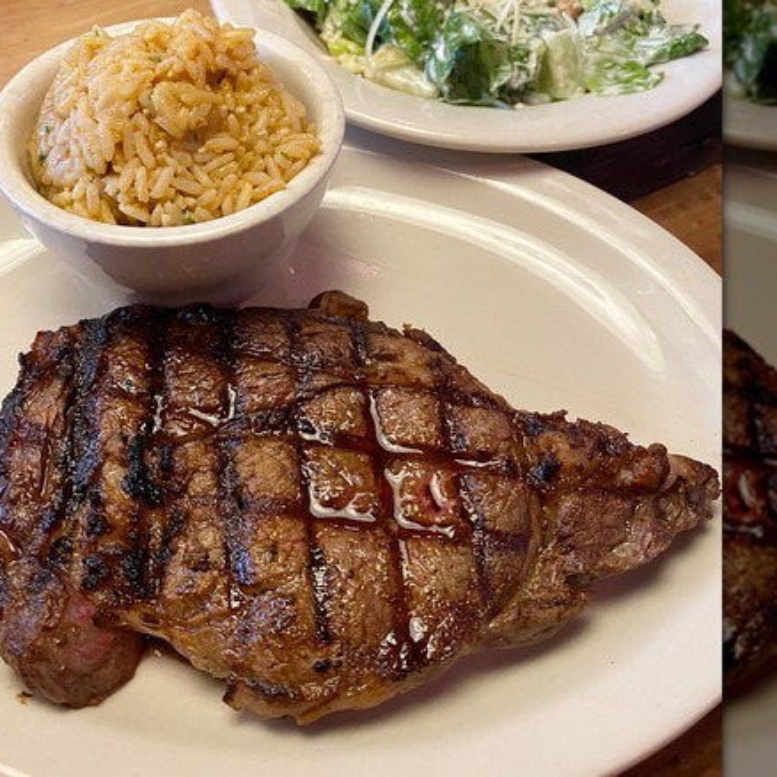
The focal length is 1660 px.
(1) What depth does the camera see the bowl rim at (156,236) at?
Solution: Around 50.4 centimeters
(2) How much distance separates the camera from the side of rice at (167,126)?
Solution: Around 50.7 centimeters
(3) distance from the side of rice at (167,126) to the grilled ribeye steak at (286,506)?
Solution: Around 12.2 centimeters
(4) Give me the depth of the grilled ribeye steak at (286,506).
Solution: Around 48.9 centimeters
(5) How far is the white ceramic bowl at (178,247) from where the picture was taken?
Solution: Around 50.7 centimeters
